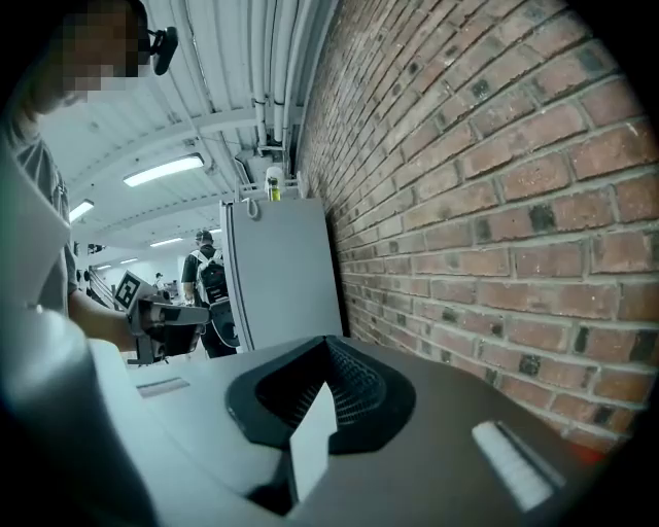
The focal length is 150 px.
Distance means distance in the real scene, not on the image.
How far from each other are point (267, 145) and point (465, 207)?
6.799 ft

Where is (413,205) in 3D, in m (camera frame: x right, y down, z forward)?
(0.213, -0.145, 0.356)

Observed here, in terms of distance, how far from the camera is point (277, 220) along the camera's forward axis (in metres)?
0.770

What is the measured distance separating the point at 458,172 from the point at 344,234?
1.992 feet

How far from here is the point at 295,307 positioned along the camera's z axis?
78.3 centimetres

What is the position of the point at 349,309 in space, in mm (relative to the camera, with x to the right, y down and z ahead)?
(118, 283, 903)

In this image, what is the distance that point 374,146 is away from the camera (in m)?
0.437

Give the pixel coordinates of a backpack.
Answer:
[208,288]

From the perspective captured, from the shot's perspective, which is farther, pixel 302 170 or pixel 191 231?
pixel 191 231

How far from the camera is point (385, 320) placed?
21.87 inches

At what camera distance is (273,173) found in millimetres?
1012

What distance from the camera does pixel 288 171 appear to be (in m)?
2.063

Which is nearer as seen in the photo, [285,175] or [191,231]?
[285,175]

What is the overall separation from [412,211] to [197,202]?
407.6 centimetres

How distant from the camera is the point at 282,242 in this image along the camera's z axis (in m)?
0.775

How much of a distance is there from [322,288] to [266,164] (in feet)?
6.558

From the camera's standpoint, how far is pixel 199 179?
2.118 metres

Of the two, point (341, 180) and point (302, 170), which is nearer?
point (341, 180)
